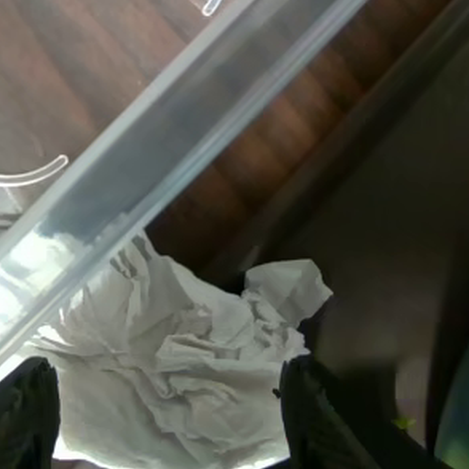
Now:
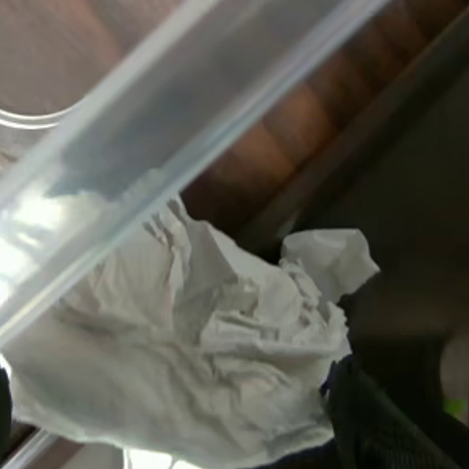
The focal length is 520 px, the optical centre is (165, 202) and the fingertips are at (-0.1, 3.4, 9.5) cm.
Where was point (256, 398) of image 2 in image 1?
[206, 413]
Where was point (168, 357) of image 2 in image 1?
[132, 379]
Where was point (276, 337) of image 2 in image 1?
[231, 357]
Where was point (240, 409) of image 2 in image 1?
[192, 423]
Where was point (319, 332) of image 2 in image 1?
[276, 353]
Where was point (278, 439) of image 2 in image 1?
[231, 452]
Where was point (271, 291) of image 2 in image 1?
[225, 315]
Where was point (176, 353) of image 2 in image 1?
[139, 375]
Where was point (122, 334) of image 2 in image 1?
[92, 360]
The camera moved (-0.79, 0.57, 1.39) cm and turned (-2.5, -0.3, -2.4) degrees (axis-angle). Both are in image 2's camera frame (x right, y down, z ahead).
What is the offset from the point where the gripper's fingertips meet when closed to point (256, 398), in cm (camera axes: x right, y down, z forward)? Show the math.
In image 1: (206, 413)
Lens distortion: small
With the camera's turn undone = (206, 413) rotated by (2.5, 0.3, 2.4) degrees = (200, 389)
Shift in x = 200 - 256 = -56 px
Pixels from centre = 200 - 165 = 35 px
Depth = (focal length * move right - pixels from centre * move ahead) / shift = (520 * (-0.79) - 35 * 1.39) / (-56) = (-410.8 - 48.65) / (-56) = -459.45 / (-56) = 8.2 cm
Right of the camera = (x - centre x) * depth / focal length = (256 - 165) * 8.2 / 520 = 1.4 cm
Down from the camera = (y - centre y) * depth / focal length = (398 - 202) * 8.2 / 520 = 3.1 cm
Offset = (right, down, depth) - fingertips = (1.4, 3.1, 8.2) - (-0.1, 3.4, 9.5) = (1.5, -0.3, -1.3) cm
Would closing now pinch that exact spot? yes
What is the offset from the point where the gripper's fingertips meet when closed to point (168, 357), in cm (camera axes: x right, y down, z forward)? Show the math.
In image 1: (132, 379)
Lens distortion: small
With the camera's turn undone = (132, 379) rotated by (2.5, 0.3, 2.4) degrees = (128, 353)
Shift in x = 128 - 168 = -40 px
Pixels from centre = 128 - 165 = -37 px
Depth = (focal length * move right - pixels from centre * move ahead) / shift = (520 * (-0.79) - (-37) * 1.39) / (-40) = (-410.8 - (-51.43)) / (-40) = -359.37 / (-40) = 9.0 cm
Right of the camera = (x - centre x) * depth / focal length = (168 - 165) * 9.0 / 520 = 0.1 cm
Down from the camera = (y - centre y) * depth / focal length = (357 - 202) * 9.0 / 520 = 2.7 cm
Offset = (right, down, depth) - fingertips = (0.1, 2.7, 9.0) - (-0.1, 3.4, 9.5) = (0.2, -0.7, -0.5) cm
Would closing now pinch that exact spot? yes
